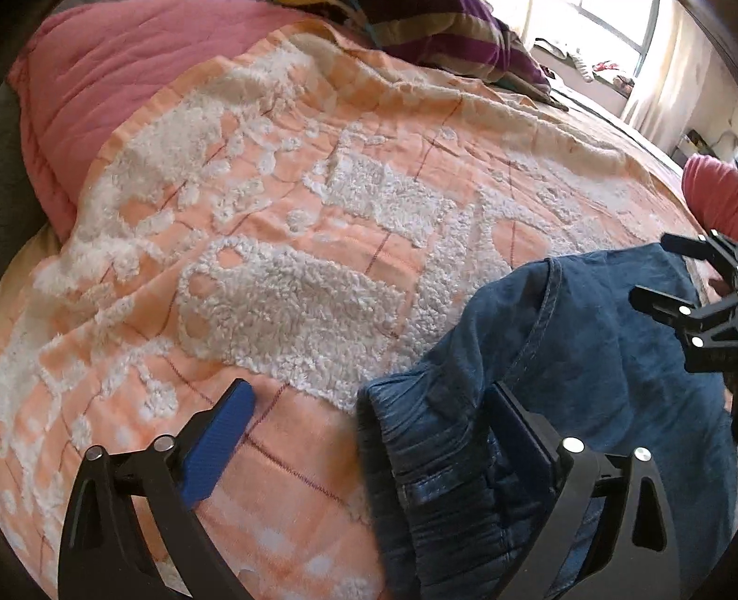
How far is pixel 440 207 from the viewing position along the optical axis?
18.5 centimetres

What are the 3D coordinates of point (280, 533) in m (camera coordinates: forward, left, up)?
(0.075, 0.032, -0.084)

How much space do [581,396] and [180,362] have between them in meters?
0.179

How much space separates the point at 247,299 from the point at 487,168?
227mm

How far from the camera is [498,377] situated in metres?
0.105

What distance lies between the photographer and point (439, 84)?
0.930ft

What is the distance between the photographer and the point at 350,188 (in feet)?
0.607

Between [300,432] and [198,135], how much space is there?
203 mm

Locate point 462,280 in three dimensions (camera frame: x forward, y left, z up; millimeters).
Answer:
(152, -51, 11)

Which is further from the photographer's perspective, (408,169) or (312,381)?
(408,169)

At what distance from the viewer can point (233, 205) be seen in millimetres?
159

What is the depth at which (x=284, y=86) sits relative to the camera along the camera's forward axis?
20.3 cm

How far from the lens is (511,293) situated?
0.398 feet

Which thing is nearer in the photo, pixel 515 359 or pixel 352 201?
pixel 515 359

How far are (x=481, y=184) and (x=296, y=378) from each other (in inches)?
7.82

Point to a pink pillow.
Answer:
[113,89]

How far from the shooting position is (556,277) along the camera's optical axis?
0.128 m

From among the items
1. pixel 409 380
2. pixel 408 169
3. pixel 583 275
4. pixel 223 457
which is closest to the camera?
pixel 223 457

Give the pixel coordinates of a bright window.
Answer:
(620, 23)
